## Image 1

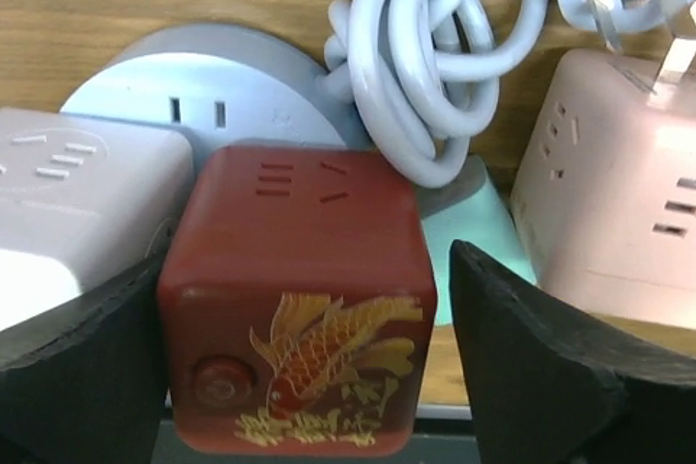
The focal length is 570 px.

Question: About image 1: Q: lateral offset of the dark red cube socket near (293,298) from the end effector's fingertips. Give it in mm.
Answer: 4 left

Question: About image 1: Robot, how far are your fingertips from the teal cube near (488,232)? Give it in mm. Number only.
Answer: 59

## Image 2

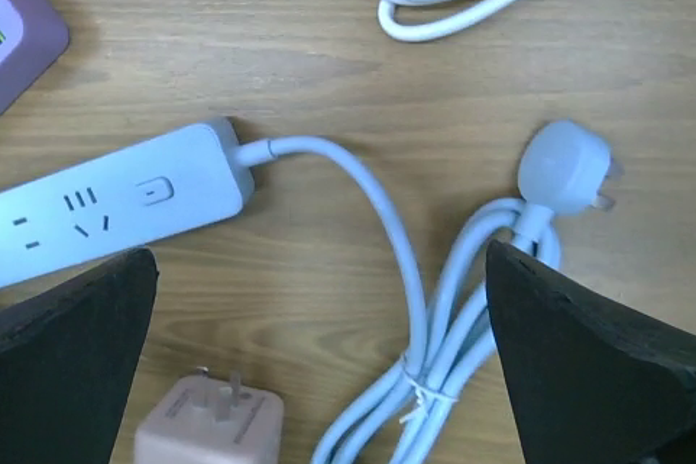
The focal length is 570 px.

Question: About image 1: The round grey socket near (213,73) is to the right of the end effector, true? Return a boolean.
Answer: false

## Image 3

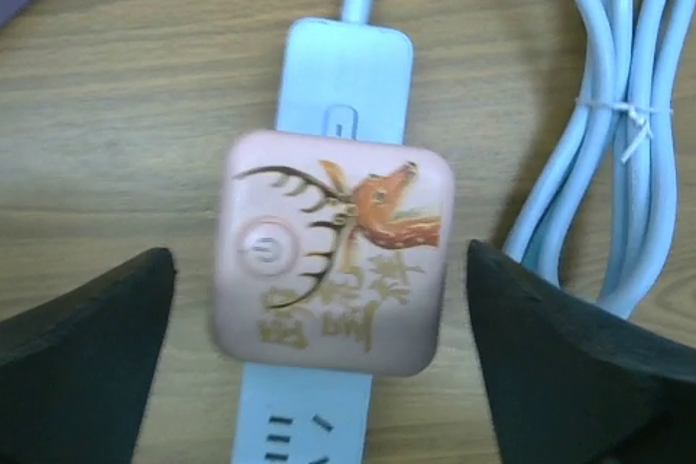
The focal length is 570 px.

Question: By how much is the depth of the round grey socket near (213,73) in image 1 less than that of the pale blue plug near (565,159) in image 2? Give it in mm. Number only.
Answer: 74

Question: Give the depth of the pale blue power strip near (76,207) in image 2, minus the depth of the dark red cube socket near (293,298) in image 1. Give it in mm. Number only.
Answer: 153

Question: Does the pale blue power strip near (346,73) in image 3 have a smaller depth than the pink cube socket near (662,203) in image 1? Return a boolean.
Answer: false

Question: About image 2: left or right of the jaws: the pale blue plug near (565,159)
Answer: right

